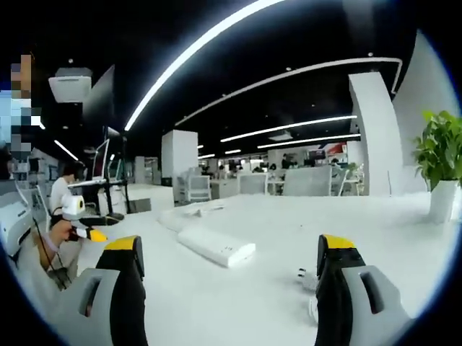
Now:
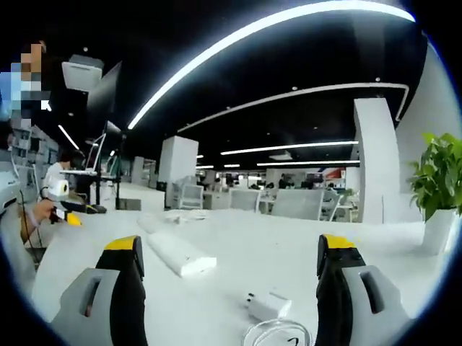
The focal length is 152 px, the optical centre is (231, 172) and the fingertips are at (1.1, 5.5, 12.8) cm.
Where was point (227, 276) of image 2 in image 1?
[269, 258]
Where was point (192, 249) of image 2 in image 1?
[229, 239]
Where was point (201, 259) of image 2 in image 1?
[243, 248]
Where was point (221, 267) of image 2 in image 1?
[261, 251]
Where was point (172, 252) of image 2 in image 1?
[210, 246]
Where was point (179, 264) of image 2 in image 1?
[223, 255]
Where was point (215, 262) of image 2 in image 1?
[254, 248]
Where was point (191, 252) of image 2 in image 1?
[232, 243]
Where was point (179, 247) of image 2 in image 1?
[215, 240]
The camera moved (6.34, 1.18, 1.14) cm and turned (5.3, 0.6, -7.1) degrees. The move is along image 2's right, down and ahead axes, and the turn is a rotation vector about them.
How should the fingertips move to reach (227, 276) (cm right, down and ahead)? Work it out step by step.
Match in image 1: (269, 258)
Lens distortion: too large to triangulate
Depth by eye ≈ 26.5 cm
Right of the camera ≈ -0.9 cm
Down from the camera ≈ 21.8 cm
Offset = (right, down, depth) - fingertips = (-0.9, 21.8, 26.5) - (1.1, 5.5, 12.8) = (-2.0, 16.3, 13.7) cm
Between the fingers? no
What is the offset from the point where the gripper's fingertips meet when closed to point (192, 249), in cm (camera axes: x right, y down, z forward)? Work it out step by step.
Match in image 1: (229, 239)
Lens distortion: too large to triangulate
Depth by eye ≈ 32.0 cm
Right of the camera ≈ -9.2 cm
Down from the camera ≈ 18.3 cm
Offset = (right, down, depth) - fingertips = (-9.2, 18.3, 32.0) - (1.1, 5.5, 12.8) = (-10.3, 12.8, 19.2) cm
Between the fingers? no
